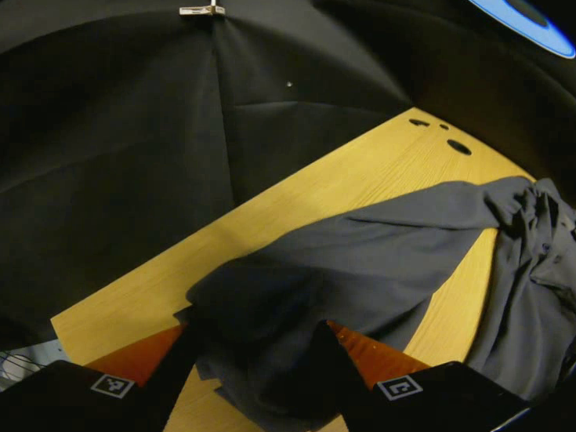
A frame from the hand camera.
1. From the camera's point of view, how much farther is the spot at pixel x=364, y=285 than the spot at pixel x=342, y=337? A rough figure will do.
Roughly 5 cm.
2. Could you figure out which of the spot at pixel x=436, y=203 and the spot at pixel x=267, y=88 is farther away?
The spot at pixel x=267, y=88.
3. Does the gap between the lens and the spot at pixel x=274, y=387 exceed 20 cm? True or false?
False.
4. Can you see whether the spot at pixel x=157, y=80 or the spot at pixel x=345, y=281 is farther from the camera?
The spot at pixel x=157, y=80.
5. how far the spot at pixel x=345, y=281 from the spot at pixel x=274, y=387
A rough figure will do.
Roughly 9 cm.
